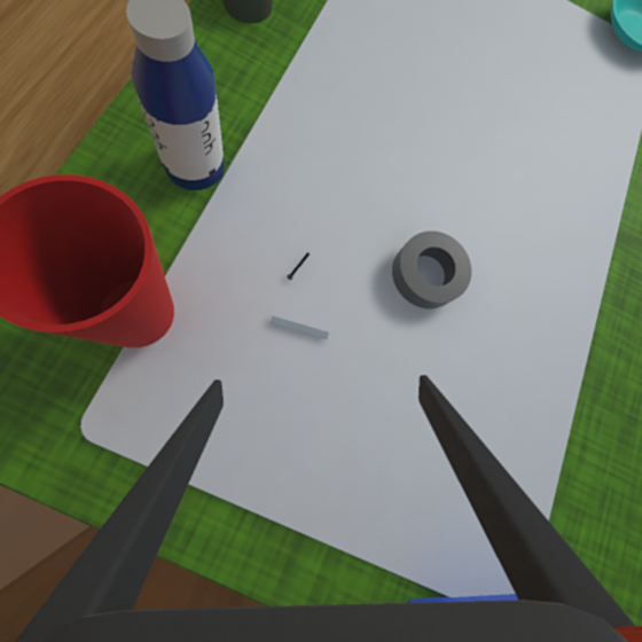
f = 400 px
### How far is the driver bit at (299, 327) from the end effector fingertips? Report lengths in mm.
approximately 130 millimeters

### Q: fingertip offset to the cup at (80, 263) in gripper frame? Report lengths in mm.
left 140 millimeters; up 40 millimeters; forward 86 millimeters

### What distance lies between the spot at (518, 287) and the tips of the gripper? Report lengths in mm.
approximately 247 millimeters

### how much distance between gripper fingers and the bottle at (177, 92)
Report lengths in mm.
approximately 183 millimeters

### fingertips to the roll of tape at (445, 257), forward component along the gripper's pointing direction only? Report lengths in mm.
approximately 168 millimeters

### From the wrist cam's point of view, where is the roll of tape at (445, 257) relative to the gripper's aim, horizontally and vertically? Report lengths in mm.
right 101 millimeters; up 31 millimeters

